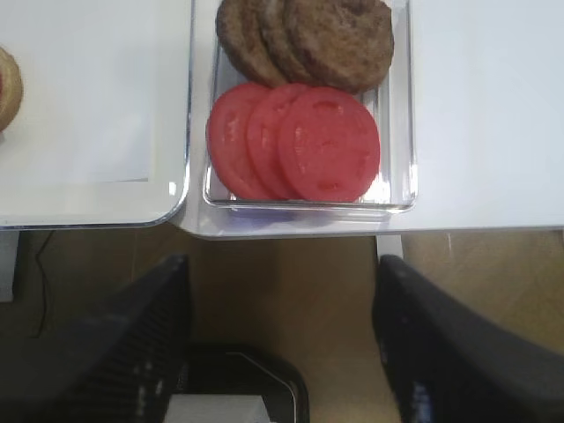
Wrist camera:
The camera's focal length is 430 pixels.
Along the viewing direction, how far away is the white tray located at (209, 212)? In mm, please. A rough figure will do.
Approximately 317 millimeters.
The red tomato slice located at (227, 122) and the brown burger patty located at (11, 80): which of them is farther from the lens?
The brown burger patty is further.
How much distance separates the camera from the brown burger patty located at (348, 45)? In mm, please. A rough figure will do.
It's about 301 millimeters away.
